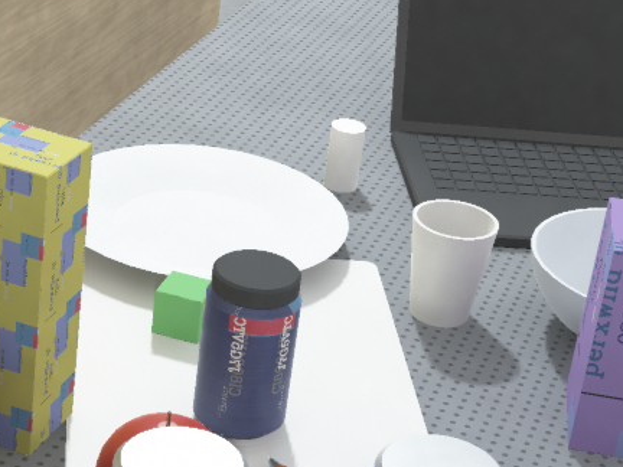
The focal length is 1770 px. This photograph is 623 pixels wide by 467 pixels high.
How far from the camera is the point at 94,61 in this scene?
2085 millimetres

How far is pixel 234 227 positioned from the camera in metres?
1.444

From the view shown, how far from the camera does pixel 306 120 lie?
65.88 inches

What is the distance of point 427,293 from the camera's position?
4.391ft

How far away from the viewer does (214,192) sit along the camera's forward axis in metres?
1.495

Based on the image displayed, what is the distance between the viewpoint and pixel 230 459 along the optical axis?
0.961 metres

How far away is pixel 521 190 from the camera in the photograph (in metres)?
1.562

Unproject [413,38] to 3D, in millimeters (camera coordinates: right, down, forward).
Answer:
(95, -182, 1649)

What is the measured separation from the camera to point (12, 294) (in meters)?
1.083

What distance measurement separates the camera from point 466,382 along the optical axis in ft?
4.208

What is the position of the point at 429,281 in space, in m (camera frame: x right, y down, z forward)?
(0.089, 0.036, 1.333)
